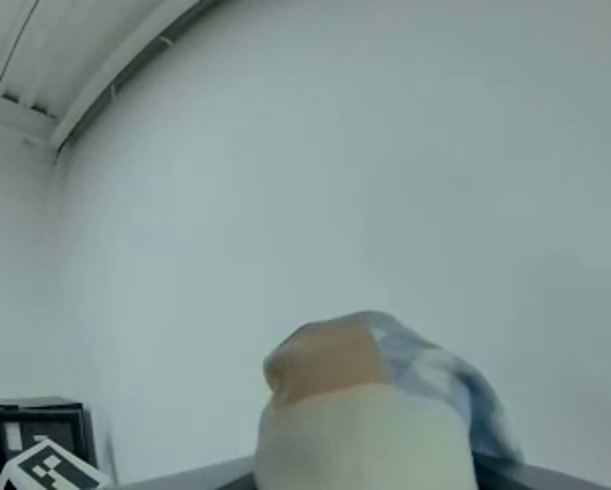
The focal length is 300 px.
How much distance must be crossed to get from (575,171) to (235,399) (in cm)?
84.9

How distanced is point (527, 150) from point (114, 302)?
1.367 meters

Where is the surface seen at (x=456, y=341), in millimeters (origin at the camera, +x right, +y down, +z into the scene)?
(244, 153, 439)

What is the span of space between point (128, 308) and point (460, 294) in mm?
1081

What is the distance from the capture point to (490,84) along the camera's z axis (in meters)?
0.526

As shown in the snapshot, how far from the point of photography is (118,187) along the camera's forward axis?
4.452ft

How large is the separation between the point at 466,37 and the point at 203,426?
1130mm

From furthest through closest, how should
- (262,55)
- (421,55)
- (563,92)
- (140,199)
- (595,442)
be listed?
(140,199) > (262,55) > (421,55) > (563,92) > (595,442)

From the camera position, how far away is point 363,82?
0.702 meters

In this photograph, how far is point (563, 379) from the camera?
0.324 m

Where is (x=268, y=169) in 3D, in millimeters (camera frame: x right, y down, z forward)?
(-95, -189, 795)

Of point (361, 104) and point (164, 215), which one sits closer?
point (361, 104)

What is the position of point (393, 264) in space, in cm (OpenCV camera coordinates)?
(15.8, 3.2, 54.1)

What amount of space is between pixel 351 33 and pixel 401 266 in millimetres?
663

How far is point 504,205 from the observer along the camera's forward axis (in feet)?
1.487

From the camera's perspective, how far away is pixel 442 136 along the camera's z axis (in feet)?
1.816

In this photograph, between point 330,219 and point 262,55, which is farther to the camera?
point 262,55

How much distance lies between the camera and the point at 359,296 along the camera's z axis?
562mm

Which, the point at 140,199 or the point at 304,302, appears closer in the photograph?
the point at 304,302

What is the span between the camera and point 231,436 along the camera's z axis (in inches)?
26.04

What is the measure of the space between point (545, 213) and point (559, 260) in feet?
0.274

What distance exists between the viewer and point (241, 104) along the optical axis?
94.7 cm

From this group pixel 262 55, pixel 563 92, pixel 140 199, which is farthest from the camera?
pixel 140 199
